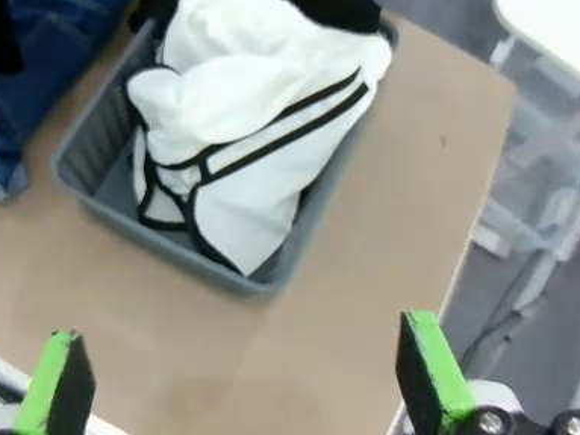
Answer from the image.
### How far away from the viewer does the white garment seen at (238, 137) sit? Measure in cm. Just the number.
46.9

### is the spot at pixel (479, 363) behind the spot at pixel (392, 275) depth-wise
Yep.

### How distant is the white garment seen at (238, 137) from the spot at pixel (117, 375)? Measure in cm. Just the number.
26.2

